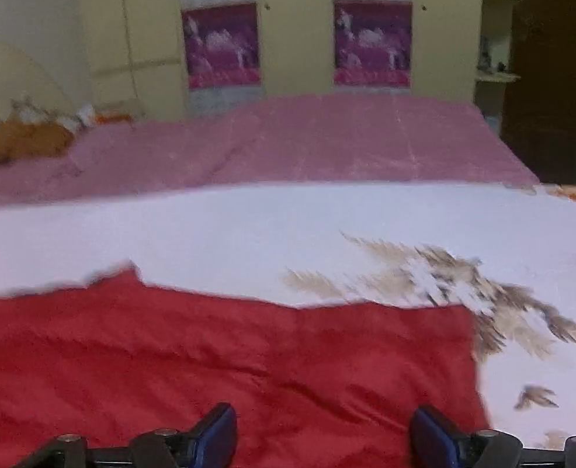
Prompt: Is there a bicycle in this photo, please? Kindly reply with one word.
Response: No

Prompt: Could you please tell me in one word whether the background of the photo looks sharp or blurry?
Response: Blurry

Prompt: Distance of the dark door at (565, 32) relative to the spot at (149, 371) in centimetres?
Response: 308.9 cm.

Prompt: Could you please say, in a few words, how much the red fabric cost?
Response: Sorry, the photo can't show that.

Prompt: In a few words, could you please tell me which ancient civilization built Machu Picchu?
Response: The Inca civilization

